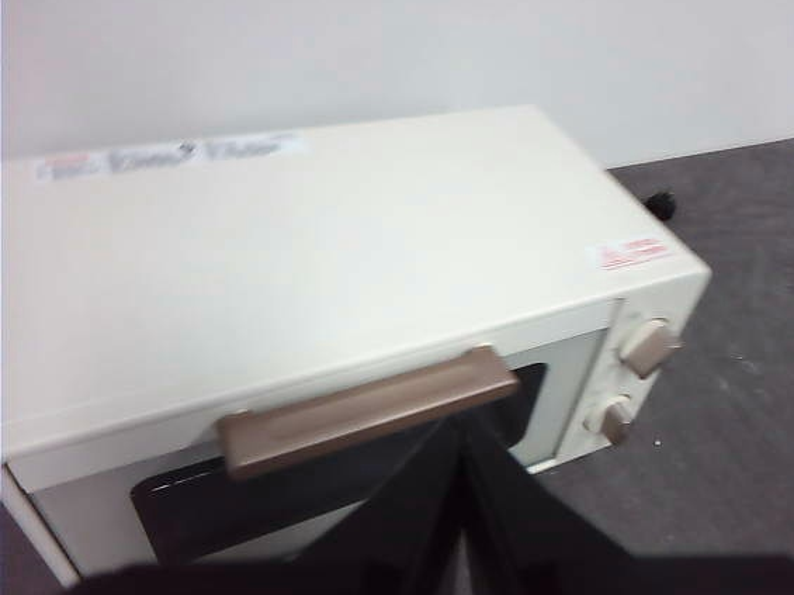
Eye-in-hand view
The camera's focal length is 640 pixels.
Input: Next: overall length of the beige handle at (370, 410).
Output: About 13.3cm.
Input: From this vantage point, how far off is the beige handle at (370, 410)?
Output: About 28.4cm.
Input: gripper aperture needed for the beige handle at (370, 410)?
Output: About 2.6cm.
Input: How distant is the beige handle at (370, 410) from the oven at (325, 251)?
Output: About 9.6cm.
